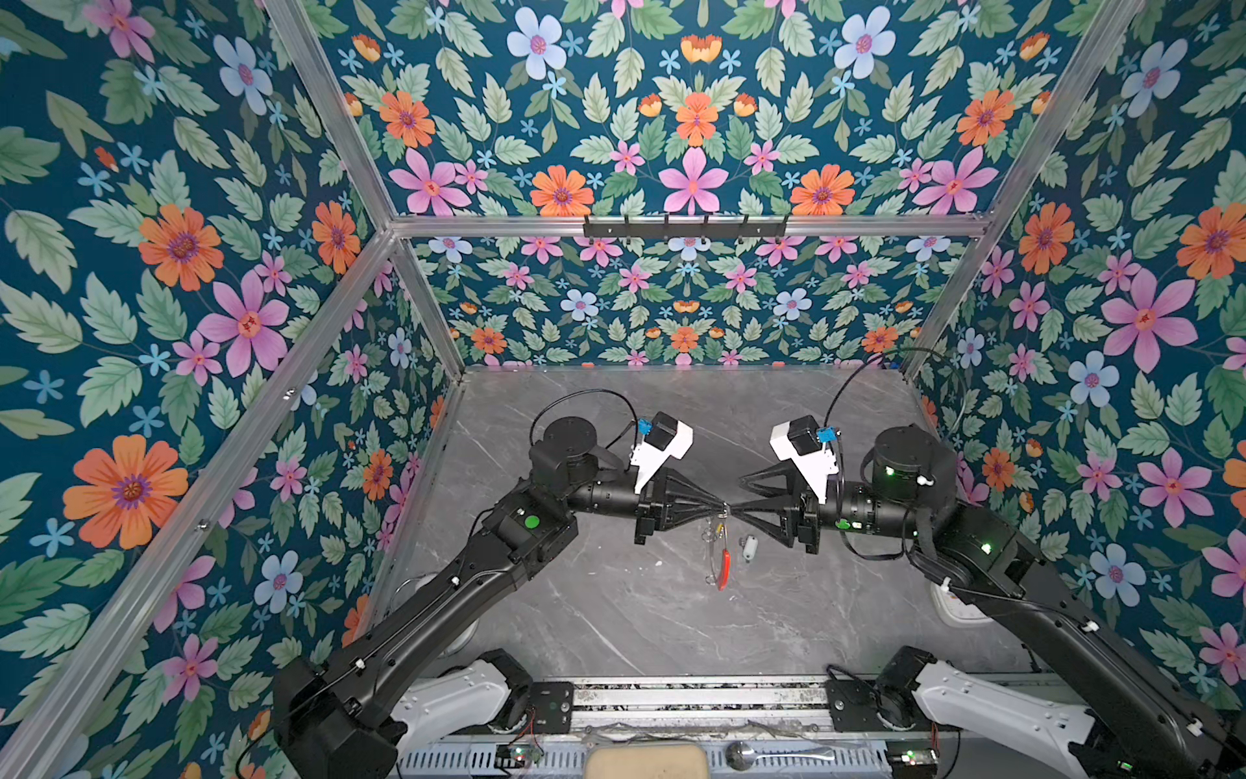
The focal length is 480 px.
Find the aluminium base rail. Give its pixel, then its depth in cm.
(745, 707), 76.4 cm
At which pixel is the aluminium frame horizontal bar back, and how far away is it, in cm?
(966, 227), 95.3 cm
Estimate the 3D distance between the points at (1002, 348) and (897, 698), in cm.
69.6
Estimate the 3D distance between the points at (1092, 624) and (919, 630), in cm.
47.8
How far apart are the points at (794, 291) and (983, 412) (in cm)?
47.8
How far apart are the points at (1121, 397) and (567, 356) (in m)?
1.080
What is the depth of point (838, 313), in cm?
114.5
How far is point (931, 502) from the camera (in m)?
0.451
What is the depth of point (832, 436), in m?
0.486
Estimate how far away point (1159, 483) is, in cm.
65.9
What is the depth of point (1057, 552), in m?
0.827
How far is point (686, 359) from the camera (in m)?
1.236
